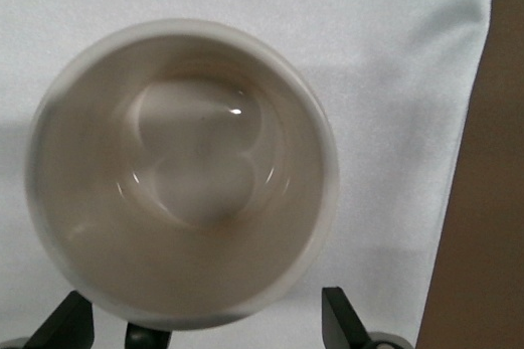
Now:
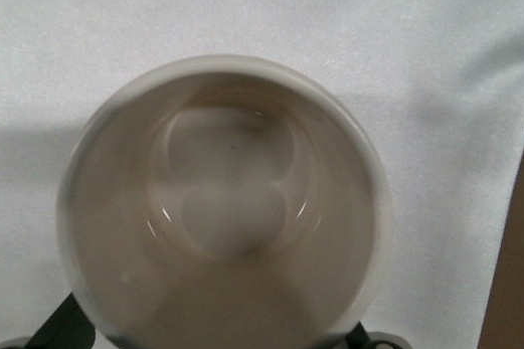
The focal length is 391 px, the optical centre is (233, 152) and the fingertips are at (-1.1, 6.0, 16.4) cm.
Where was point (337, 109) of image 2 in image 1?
[291, 75]
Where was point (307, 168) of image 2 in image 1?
[273, 137]
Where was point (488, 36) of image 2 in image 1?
out of view
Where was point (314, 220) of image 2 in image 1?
[280, 186]
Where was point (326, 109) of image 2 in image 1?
[282, 75]
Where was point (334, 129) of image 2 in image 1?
[291, 96]
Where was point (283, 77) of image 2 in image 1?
[240, 42]
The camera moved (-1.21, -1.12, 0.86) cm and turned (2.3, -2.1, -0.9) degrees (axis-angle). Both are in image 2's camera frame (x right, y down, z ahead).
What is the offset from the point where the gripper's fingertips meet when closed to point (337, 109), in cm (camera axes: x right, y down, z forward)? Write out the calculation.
In image 1: (291, 75)
Lens distortion: small
With the camera's turn undone = (291, 75) rotated by (-2.3, 2.1, 0.9) degrees = (306, 92)
Disparity in x = 306 - 337 = -31 px
Pixels from centre = 306 - 233 = 73 px
Depth = (focal length * move right - pixels from centre * move ahead) / disparity = (391 * (-1.21) - 73 * 0.86) / (-31) = (-473.11 - 62.78) / (-31) = -535.89 / (-31) = 17.3 cm
Right of the camera = (x - centre x) * depth / focal length = (337 - 233) * 17.3 / 391 = 4.6 cm
Down from the camera = (y - centre y) * depth / focal length = (109 - 152) * 17.3 / 391 = -1.9 cm
Offset = (right, down, depth) - fingertips = (4.6, -1.9, 17.3) - (-1.1, 6.0, 16.4) = (5.7, -7.9, 0.9) cm
If I closed now, would that point be between the fingertips? no
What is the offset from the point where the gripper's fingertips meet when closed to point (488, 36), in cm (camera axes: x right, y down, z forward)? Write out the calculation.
In image 1: out of view, so can't triangulate
Depth: about 17.4 cm
Right of the camera: about 11.5 cm
Down from the camera: about -5.2 cm
Offset = (right, down, depth) - fingertips = (11.5, -5.2, 17.4) - (-1.1, 6.0, 16.4) = (12.6, -11.2, 1.0) cm
If I closed now, would that point be between the fingertips? no
